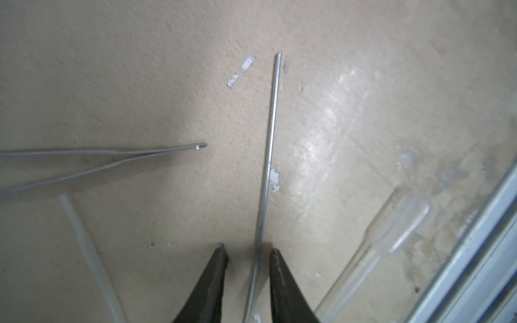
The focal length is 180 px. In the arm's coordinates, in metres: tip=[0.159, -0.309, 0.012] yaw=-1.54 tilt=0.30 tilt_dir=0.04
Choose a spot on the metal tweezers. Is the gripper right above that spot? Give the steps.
Metal tweezers: at (135, 155)
Where the gripper would land: (246, 256)
Error right in the picture ~ -0.052 m
Error up in the picture ~ 0.053 m
Picture right, in the arm's axes = (cos(yaw), sin(yaw)) = (cos(-1.54), sin(-1.54)) = (0.031, -1.000)
Picture up, in the arm's axes = (-sin(yaw), cos(yaw)) = (1.000, 0.031)
Move = error right * picture right + error up * picture up = -0.052 * (0.031, -1.000) + 0.053 * (1.000, 0.031) = (0.051, 0.054) m
Goal = tip + move = (0.159, -0.309) + (0.051, 0.054) = (0.210, -0.255) m
Distance to move = sqrt(0.051**2 + 0.054**2) = 0.074 m
Lined up (within 0.02 m)? 0.074 >= 0.02, so no
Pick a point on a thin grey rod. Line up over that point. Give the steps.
Thin grey rod: at (279, 55)
Where the gripper would land: (246, 256)
Error right in the picture ~ 0.015 m
Error up in the picture ~ 0.094 m
Picture right, in the arm's axes = (cos(yaw), sin(yaw)) = (cos(-1.54), sin(-1.54)) = (0.031, -1.000)
Picture up, in the arm's axes = (-sin(yaw), cos(yaw)) = (1.000, 0.031)
Move = error right * picture right + error up * picture up = 0.015 * (0.031, -1.000) + 0.094 * (1.000, 0.031) = (0.094, -0.012) m
Goal = tip + move = (0.159, -0.309) + (0.094, -0.012) = (0.253, -0.321) m
Distance to move = sqrt(0.094**2 + (-0.012)**2) = 0.095 m
Lined up already (within 0.02 m)? 0.095 >= 0.02, so no
